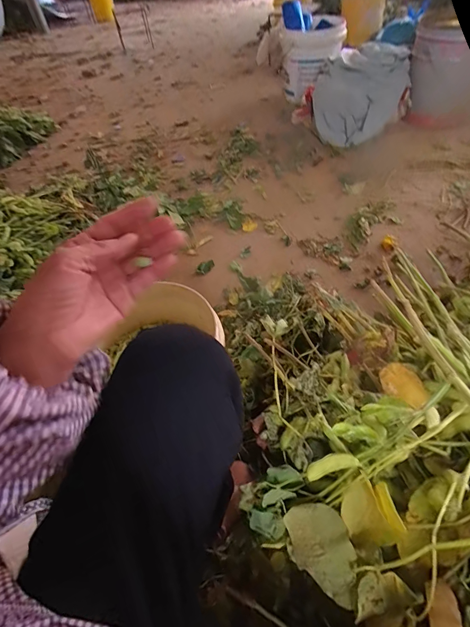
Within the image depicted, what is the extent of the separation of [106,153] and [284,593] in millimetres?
1584

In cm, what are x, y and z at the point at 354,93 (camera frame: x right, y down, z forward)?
(45.7, -84.0, 130.2)

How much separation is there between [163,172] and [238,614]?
52.08 inches

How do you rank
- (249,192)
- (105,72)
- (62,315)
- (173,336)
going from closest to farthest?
(62,315)
(173,336)
(249,192)
(105,72)

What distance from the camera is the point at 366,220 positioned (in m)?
1.013

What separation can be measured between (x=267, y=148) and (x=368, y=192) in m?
0.522

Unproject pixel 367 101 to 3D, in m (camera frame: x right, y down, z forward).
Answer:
(0.500, -0.799, 1.282)

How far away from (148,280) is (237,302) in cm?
58.5

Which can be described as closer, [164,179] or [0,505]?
[0,505]

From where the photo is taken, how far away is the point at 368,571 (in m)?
0.272

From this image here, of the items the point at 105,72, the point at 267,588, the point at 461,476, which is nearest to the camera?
the point at 461,476

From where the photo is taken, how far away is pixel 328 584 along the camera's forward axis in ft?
0.977

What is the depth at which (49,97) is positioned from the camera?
194.0 cm

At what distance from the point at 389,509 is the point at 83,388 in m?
0.274

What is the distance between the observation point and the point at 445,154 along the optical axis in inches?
46.08

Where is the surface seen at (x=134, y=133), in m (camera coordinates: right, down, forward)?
(-0.486, -0.870, 1.647)

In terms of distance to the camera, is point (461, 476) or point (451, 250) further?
point (451, 250)

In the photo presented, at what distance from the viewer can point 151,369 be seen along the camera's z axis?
1.086 ft

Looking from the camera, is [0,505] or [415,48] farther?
[415,48]

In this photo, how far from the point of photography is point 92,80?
2.106 meters

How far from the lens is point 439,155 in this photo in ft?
3.846

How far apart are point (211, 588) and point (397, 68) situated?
163.9 centimetres

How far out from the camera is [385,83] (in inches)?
49.22
